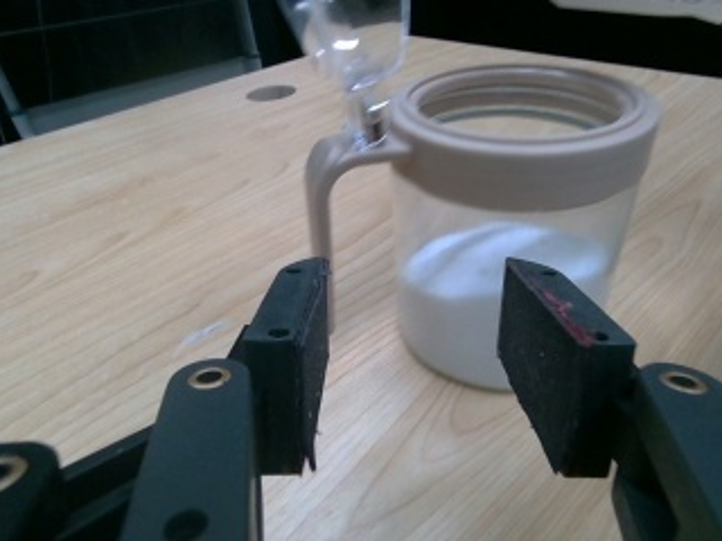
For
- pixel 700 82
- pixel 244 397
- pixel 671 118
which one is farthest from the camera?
pixel 700 82

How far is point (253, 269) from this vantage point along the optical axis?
0.249m

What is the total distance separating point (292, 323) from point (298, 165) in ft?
0.914

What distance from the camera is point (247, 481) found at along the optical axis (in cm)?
5.3

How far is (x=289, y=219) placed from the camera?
0.932ft

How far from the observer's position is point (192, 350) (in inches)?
8.09

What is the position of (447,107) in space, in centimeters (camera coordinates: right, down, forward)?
(3.1, -5.8, 17.2)

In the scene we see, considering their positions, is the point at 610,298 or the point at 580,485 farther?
the point at 610,298

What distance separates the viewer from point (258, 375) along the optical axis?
0.076 metres

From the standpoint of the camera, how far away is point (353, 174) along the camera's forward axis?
0.326m

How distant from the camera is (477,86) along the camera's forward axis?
17.4 centimetres

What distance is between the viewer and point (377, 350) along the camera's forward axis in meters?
0.197

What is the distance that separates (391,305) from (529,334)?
0.430 ft

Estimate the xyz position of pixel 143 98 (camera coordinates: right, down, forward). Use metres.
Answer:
(-0.691, -0.548, 1.558)

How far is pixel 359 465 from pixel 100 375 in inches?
4.51

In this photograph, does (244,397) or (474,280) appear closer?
(244,397)

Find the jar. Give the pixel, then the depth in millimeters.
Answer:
[515,226], 134 millimeters

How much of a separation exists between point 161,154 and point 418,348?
289 mm
